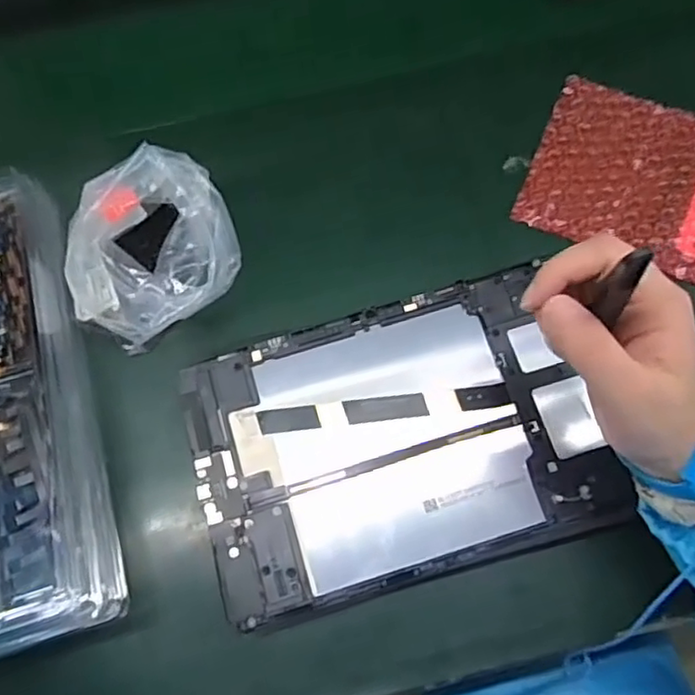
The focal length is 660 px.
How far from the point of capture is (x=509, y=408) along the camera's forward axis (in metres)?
0.37

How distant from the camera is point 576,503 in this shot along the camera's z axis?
35.5 cm

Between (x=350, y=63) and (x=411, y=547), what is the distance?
14.28 inches

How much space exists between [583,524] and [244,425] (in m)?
0.19

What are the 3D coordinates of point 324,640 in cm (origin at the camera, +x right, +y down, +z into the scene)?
(-1.3, 16.1, 36.1)

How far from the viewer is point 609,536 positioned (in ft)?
1.16

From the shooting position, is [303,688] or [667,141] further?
[667,141]

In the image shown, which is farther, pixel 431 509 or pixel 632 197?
pixel 632 197

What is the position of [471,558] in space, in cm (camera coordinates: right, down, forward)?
(6.7, 11.3, 35.1)

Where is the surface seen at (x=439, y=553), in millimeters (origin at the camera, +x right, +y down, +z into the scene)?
(49, 110, 350)

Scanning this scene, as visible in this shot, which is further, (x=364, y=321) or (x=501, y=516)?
(x=364, y=321)

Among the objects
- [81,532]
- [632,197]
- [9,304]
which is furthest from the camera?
[632,197]

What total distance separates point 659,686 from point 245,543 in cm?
34.6

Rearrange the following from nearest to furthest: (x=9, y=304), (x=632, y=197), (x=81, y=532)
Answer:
(x=81, y=532) → (x=9, y=304) → (x=632, y=197)

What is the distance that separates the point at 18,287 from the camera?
0.39 meters

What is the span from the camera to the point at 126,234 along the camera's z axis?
43.2 cm

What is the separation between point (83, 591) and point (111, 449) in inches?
3.73

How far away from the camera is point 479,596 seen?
36.4cm

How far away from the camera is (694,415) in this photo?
269 mm

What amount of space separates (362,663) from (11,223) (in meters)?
0.33

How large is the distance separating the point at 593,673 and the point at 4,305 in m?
0.47

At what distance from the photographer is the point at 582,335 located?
256 millimetres

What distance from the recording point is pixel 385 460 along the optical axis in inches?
14.35
